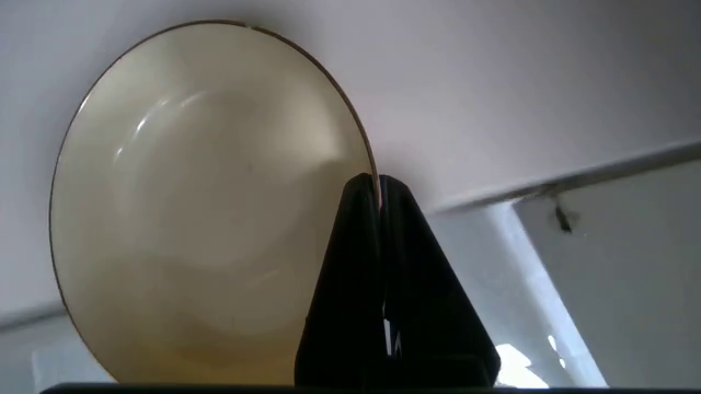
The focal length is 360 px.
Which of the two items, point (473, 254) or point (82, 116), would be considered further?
point (473, 254)

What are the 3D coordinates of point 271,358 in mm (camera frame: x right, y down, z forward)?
(-34, 71, 157)

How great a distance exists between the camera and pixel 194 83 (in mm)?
167

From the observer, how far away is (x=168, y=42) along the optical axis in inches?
6.01

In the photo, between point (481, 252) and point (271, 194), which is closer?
point (271, 194)

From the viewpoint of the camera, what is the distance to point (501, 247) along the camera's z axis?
0.549m

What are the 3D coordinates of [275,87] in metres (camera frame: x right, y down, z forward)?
(-0.033, -0.049, 0.159)

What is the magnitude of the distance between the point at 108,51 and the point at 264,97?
0.285ft

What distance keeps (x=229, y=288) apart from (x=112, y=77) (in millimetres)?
109

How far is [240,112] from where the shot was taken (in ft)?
0.549

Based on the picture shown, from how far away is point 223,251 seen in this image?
0.571 ft

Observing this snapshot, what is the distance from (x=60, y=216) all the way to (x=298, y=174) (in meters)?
0.107

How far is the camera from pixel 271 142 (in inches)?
6.56

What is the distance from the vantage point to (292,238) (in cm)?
16.8

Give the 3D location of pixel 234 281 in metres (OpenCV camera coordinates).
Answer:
(-0.055, 0.041, 0.173)

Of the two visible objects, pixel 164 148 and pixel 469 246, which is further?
pixel 469 246

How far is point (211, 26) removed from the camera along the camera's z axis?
0.481 feet

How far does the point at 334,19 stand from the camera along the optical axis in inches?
6.68

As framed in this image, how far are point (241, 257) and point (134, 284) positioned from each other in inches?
2.04

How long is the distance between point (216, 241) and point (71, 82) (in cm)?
10.9

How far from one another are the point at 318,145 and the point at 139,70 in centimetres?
8.7
